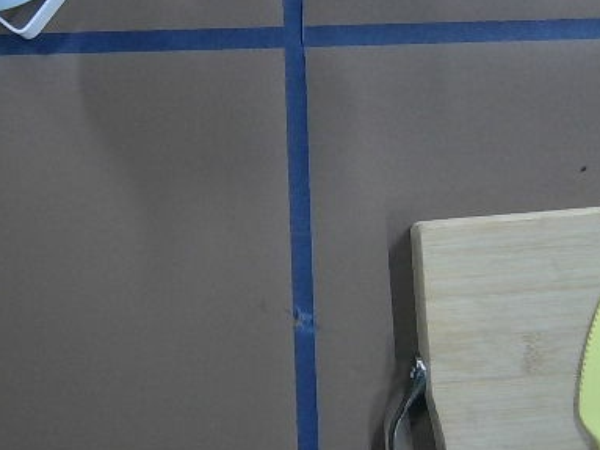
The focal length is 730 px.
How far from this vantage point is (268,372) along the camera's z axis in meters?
0.345

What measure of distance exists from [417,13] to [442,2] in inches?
0.52

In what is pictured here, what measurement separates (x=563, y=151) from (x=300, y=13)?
142 mm

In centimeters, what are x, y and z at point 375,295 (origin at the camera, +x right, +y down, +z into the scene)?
(3.6, 3.3, 34.7)

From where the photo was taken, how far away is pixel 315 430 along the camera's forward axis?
1.140 ft

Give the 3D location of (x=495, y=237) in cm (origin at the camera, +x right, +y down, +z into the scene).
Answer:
(8.9, 0.6, 33.5)

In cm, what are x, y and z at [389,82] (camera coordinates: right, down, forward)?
(4.2, -6.8, 34.4)

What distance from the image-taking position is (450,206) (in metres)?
0.348

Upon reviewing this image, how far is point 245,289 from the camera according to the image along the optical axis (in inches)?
13.52

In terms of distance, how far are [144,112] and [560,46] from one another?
0.200m

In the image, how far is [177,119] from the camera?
33.9cm

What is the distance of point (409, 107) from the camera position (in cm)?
34.5

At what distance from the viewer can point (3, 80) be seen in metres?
0.333

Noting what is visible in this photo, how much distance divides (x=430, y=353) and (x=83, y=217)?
17.2 centimetres

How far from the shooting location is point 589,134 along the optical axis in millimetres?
351

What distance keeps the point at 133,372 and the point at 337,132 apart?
0.484ft

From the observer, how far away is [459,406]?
33.6 cm
